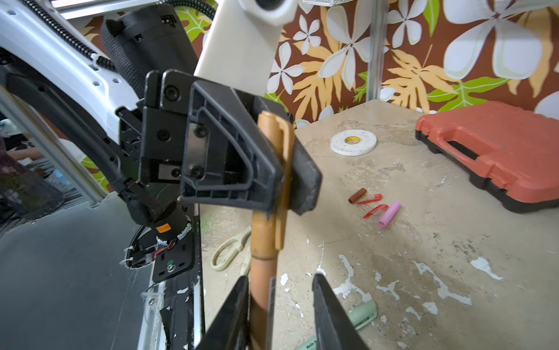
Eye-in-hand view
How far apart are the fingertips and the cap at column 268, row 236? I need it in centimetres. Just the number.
3.2
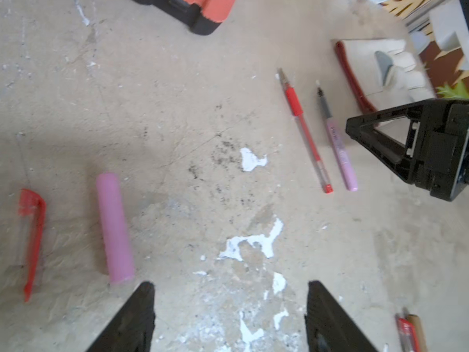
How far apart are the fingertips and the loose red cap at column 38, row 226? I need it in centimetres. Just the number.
11.5
